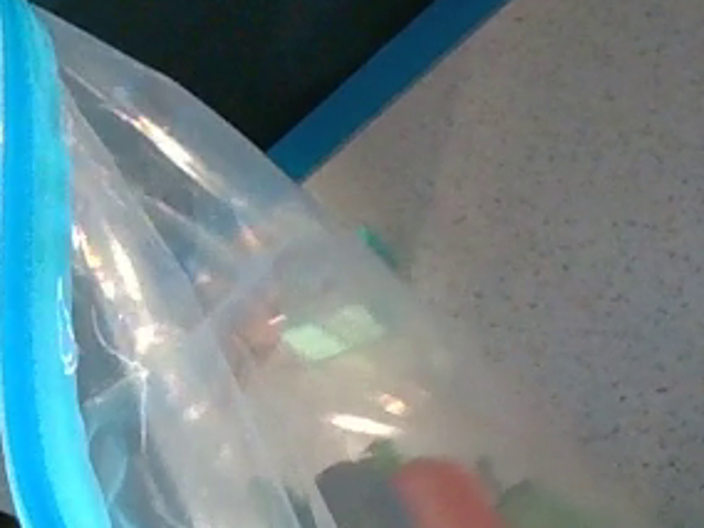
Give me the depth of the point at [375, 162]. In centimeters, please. About 64 centimeters
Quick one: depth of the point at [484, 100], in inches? About 24 inches
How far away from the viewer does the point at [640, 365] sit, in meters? About 0.44 meters
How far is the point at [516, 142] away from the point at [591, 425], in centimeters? About 20 centimeters
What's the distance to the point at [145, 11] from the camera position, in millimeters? About 657 millimeters
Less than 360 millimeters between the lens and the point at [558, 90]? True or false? False
